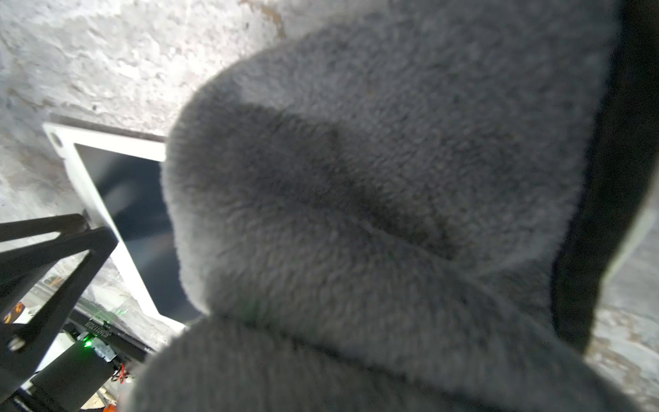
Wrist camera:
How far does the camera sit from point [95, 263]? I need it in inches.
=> Looks like 5.9 in.
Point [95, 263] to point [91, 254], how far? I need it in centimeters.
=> About 0.6 cm, straight-line.
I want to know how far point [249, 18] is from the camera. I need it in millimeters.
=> Roughly 71 mm from the viewpoint.
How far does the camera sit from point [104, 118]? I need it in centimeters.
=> Looks like 11.2 cm.
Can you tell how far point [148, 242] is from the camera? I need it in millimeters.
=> The camera is 148 mm from point [148, 242].
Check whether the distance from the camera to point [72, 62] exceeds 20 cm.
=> no
